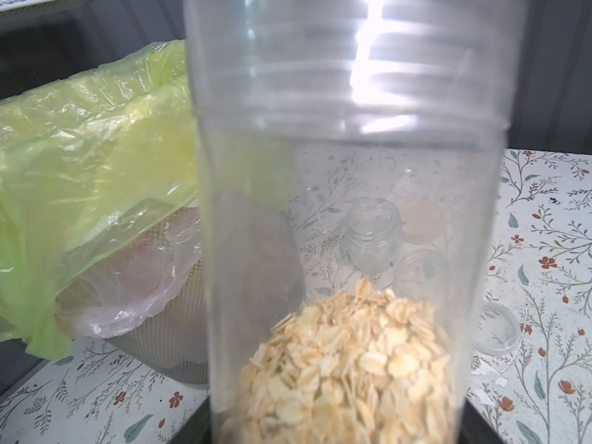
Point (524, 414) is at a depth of 0.222 meters.
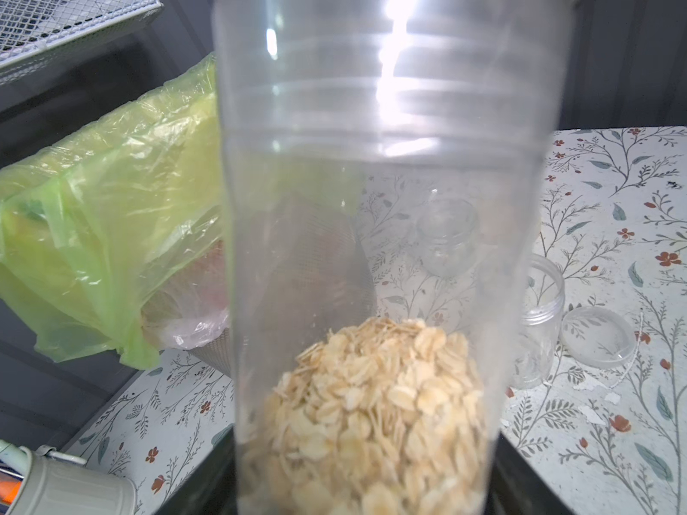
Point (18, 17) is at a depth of 0.315 meters.
